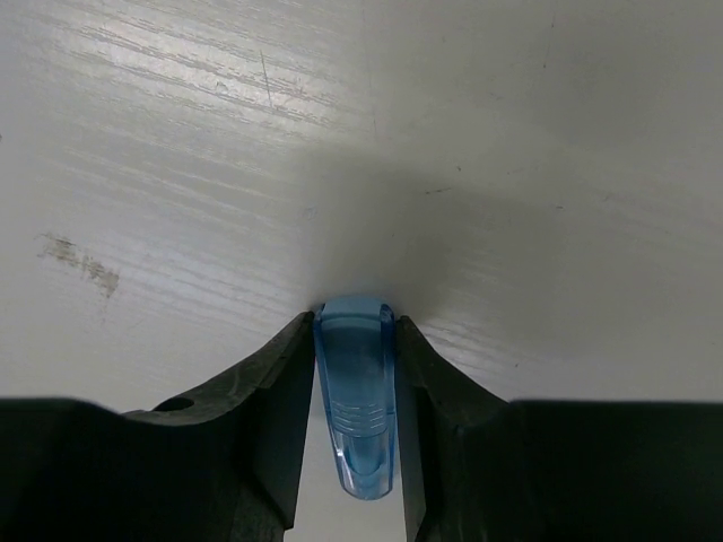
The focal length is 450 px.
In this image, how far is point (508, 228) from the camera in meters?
0.135

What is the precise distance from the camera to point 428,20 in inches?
4.46

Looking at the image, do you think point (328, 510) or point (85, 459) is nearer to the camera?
point (85, 459)

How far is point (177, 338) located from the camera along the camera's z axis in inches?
6.02

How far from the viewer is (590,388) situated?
158mm

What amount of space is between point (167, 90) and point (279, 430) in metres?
0.096

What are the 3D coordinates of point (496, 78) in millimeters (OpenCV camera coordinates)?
(34, -51, 118)

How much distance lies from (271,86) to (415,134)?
0.136 feet

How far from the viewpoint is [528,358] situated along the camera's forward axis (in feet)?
0.503

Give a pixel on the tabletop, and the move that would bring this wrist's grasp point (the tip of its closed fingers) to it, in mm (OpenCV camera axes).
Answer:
(475, 136), offset (35, -56, -25)

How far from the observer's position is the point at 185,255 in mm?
141

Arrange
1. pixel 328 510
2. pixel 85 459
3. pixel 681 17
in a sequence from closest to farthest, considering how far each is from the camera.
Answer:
1. pixel 85 459
2. pixel 681 17
3. pixel 328 510

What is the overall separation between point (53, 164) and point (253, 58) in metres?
0.069

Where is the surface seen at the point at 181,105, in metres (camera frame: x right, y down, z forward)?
(-0.053, -0.045, 0.123)

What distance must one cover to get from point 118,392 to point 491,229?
146mm

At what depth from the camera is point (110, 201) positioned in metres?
0.134

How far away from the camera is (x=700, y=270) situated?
5.48 inches

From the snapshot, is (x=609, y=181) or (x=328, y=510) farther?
(x=328, y=510)
